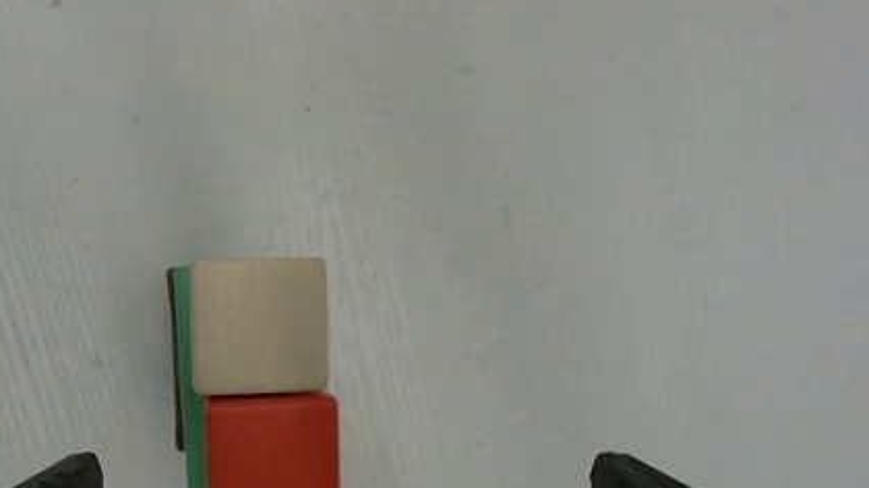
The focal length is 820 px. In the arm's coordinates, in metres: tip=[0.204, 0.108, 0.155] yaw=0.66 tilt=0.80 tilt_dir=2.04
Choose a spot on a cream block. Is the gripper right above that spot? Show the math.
Cream block: pixel (257, 323)
Going straight down, the gripper lands at: (335, 433)
Offset right in the picture ≈ -0.015 m
Offset up in the picture ≈ 0.022 m
Picture right, in the arm's axes = (cos(yaw), sin(yaw)) = (cos(0.66), sin(0.66)) = (0.790, 0.613)
Picture up, in the arm's axes = (-sin(yaw), cos(yaw)) = (-0.613, 0.790)
Move = offset right × picture right + offset up × picture up = -0.015 × (0.790, 0.613) + 0.022 × (-0.613, 0.790) = (-0.025, 0.008) m
Goal = tip + move = (0.204, 0.108) + (-0.025, 0.008) = (0.179, 0.116) m
Distance to move = √((-0.025)² + 0.008²) = 0.026 m
Lined up (within 0.02 m)? 0.026 ≥ 0.02, so no
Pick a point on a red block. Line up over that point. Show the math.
Red block: pixel (276, 460)
Going straight down, the gripper lands at: (335, 433)
Offset right in the picture ≈ -0.012 m
Offset up in the picture ≈ -0.006 m
Picture right, in the arm's axes = (cos(yaw), sin(yaw)) = (cos(0.66), sin(0.66)) = (0.790, 0.613)
Picture up, in the arm's axes = (-sin(yaw), cos(yaw)) = (-0.613, 0.790)
Move = offset right × picture right + offset up × picture up = -0.012 × (0.790, 0.613) + (-0.006) × (-0.613, 0.790) = (-0.006, -0.012) m
Goal = tip + move = (0.204, 0.108) + (-0.006, -0.012) = (0.198, 0.096) m
Distance to move = √((-0.006)² + (-0.012)²) = 0.013 m
Lined up before the move (within 0.02 m)? 0.013 < 0.02, so yes
